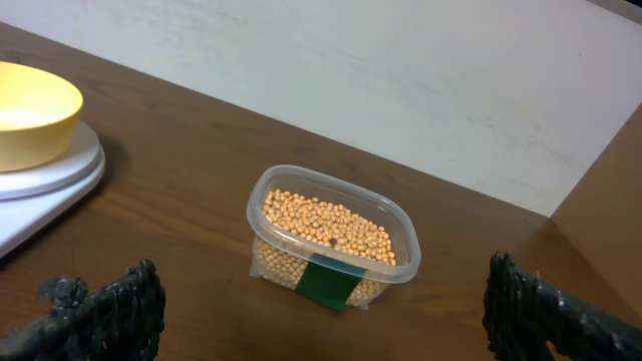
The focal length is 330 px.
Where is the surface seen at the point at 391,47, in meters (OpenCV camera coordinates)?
(0.125, -0.222, 0.548)

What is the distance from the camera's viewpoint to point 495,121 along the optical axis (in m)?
0.610

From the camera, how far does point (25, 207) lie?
251 mm

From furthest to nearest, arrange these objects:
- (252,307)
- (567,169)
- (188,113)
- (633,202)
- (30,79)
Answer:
(567,169) → (633,202) → (188,113) → (30,79) → (252,307)

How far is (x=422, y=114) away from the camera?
1.986 ft

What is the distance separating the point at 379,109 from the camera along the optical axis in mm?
602

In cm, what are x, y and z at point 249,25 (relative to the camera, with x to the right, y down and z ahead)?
(-11.3, -25.3, 53.6)

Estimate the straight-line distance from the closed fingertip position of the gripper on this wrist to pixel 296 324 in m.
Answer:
0.196

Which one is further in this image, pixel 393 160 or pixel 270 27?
pixel 393 160

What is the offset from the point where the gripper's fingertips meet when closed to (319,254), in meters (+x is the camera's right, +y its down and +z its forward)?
(0.001, 0.023, 0.157)

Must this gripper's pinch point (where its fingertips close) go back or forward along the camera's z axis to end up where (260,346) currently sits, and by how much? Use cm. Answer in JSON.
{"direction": "forward", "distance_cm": 15.1}

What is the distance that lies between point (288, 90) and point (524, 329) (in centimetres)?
55.9

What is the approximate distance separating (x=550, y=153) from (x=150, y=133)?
0.716m

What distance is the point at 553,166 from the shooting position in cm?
65.4

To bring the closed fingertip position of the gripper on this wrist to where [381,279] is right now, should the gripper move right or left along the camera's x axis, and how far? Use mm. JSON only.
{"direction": "right", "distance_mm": 52}

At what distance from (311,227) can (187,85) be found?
0.432 meters

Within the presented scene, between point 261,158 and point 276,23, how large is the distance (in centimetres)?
23.6

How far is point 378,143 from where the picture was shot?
25.08 inches

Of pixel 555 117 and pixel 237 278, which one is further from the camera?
pixel 555 117

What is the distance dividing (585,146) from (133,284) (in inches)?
31.42

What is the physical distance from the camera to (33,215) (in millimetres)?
249

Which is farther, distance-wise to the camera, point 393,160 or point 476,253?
point 393,160

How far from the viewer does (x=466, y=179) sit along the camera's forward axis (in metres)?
0.673

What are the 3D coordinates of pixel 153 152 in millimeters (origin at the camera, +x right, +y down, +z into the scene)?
(-204, -32, 403)

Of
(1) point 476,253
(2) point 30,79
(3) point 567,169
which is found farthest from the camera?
(3) point 567,169

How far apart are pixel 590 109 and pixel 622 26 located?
139 millimetres

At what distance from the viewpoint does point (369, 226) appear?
1.108 feet
